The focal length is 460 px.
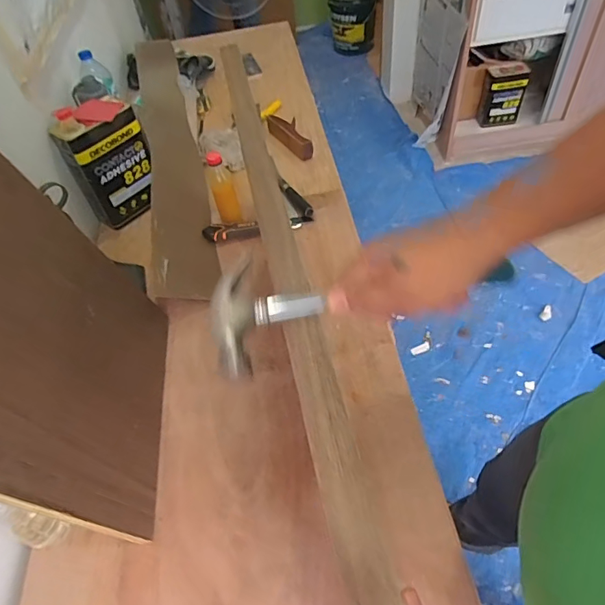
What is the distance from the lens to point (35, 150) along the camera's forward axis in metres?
0.94

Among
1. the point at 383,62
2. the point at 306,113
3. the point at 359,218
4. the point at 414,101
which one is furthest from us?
the point at 383,62

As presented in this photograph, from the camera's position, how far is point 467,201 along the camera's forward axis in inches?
75.87

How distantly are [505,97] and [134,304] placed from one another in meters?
1.75

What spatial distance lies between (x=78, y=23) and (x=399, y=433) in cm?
124.3

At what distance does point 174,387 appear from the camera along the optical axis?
0.79m

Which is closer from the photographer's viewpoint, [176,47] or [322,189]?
[322,189]

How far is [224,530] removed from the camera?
641 millimetres

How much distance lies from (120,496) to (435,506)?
1.396 feet

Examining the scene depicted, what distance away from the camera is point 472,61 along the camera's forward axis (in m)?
1.90

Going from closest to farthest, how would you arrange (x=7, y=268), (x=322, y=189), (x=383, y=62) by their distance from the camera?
(x=7, y=268) < (x=322, y=189) < (x=383, y=62)

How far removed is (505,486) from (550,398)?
2.236 feet

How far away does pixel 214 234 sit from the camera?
100.2 centimetres

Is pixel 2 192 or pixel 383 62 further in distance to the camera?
pixel 383 62

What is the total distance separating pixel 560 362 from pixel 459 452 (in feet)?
1.46

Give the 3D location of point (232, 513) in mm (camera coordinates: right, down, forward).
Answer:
(-99, 298, 655)

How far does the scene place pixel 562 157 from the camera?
29.9 centimetres

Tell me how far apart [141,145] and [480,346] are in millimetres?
1122

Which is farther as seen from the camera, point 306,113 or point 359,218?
point 359,218

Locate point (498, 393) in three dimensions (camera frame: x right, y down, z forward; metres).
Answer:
(0.578, 0.268, 1.361)

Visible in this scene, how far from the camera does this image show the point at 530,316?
1.49 meters

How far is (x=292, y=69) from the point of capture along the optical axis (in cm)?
145.3

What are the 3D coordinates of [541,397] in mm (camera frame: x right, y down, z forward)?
(690, 274, 1333)
